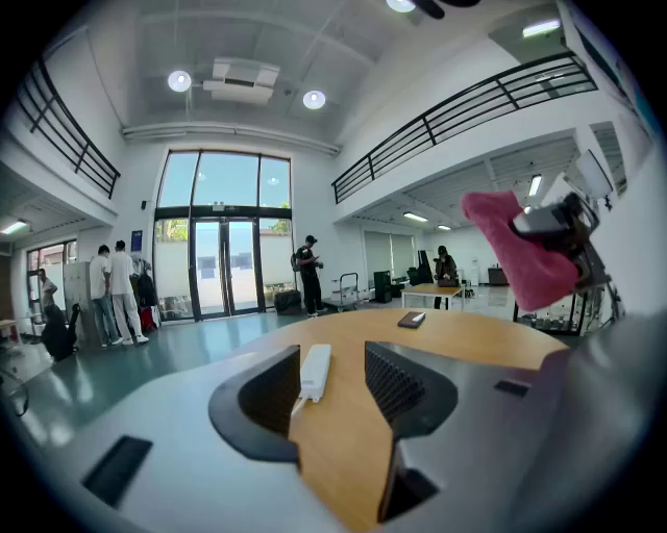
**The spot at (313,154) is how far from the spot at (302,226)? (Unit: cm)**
I get 240.8 cm.

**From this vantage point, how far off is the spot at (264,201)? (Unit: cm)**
Its depth is about 378.0 cm.

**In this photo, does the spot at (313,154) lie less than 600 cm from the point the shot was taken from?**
yes

